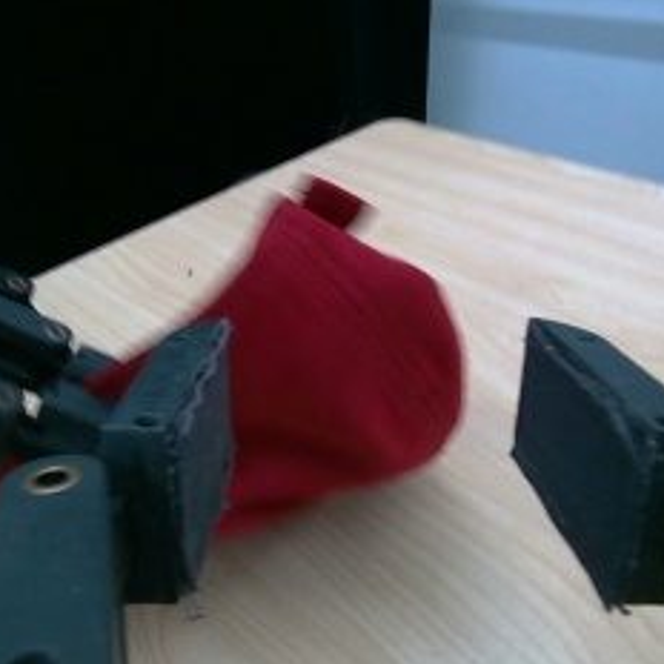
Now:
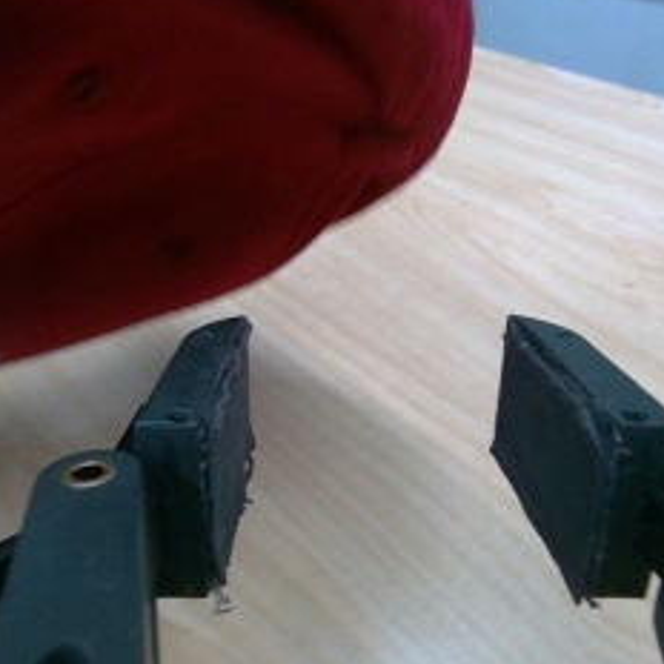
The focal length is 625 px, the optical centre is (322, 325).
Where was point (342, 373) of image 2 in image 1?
hidden
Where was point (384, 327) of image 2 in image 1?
hidden
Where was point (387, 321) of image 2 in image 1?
hidden
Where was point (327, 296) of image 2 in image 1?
hidden
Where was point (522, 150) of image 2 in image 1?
[533, 246]
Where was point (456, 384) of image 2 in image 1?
[482, 476]
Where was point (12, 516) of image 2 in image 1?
hidden
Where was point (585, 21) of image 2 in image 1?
[596, 84]
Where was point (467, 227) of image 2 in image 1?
[487, 326]
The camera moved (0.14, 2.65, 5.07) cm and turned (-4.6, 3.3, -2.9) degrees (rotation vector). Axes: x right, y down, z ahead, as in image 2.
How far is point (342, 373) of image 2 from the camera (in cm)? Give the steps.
Same point in image 1: hidden, so can't triangulate
Depth ≈ 25.2 cm
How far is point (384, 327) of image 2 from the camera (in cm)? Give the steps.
Same point in image 1: hidden, so can't triangulate
Depth ≈ 27.2 cm
